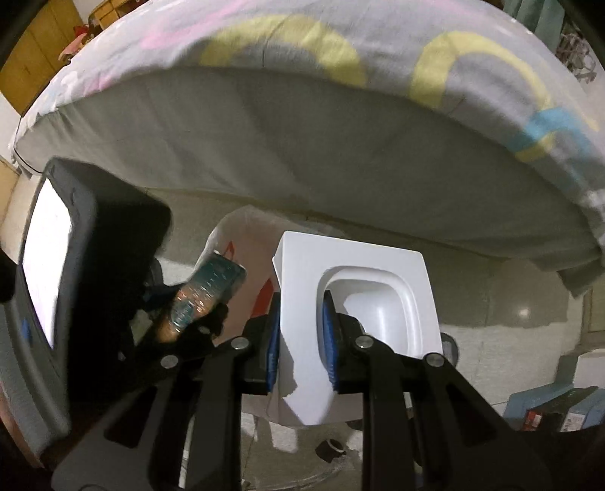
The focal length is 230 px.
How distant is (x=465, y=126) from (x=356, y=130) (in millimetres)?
73

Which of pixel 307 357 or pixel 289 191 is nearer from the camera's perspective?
pixel 307 357

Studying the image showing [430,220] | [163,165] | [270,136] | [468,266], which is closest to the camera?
[270,136]

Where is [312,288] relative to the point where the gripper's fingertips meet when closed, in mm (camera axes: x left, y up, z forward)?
(-3, 16, -25)

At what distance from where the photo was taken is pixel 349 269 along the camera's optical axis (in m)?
0.12

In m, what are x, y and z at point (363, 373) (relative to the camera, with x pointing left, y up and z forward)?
(-0.020, -0.043, 0.066)

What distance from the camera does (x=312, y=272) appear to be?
10.9 cm

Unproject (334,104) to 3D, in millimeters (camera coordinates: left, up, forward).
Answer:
(-19, 85, 124)

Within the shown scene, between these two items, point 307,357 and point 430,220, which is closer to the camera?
point 307,357

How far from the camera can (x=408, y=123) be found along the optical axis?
0.393 ft

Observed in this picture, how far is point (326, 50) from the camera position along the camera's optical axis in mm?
85

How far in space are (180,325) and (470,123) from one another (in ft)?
0.75

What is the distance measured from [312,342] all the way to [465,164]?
15.8cm

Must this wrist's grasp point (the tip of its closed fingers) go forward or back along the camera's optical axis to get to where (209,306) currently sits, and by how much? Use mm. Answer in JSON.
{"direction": "forward", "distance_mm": 33}

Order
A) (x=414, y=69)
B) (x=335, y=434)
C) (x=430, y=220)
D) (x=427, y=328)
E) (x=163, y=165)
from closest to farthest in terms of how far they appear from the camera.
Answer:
1. (x=414, y=69)
2. (x=427, y=328)
3. (x=430, y=220)
4. (x=163, y=165)
5. (x=335, y=434)

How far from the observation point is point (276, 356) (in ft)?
0.26

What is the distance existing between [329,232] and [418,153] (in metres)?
0.16

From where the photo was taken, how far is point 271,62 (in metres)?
0.09

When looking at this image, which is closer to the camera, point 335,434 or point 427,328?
point 427,328

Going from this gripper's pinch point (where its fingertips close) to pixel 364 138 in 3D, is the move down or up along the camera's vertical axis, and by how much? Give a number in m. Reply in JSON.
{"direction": "up", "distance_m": 0.109}

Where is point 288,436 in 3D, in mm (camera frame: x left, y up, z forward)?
(30, -420, 375)

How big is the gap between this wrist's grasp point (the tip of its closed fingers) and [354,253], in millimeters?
41

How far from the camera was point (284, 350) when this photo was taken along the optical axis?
0.287ft

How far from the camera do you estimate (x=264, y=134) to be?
0.17 m

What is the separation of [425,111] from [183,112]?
7.18 inches

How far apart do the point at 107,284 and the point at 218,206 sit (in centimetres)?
53.2

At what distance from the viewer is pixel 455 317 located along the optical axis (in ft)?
1.41
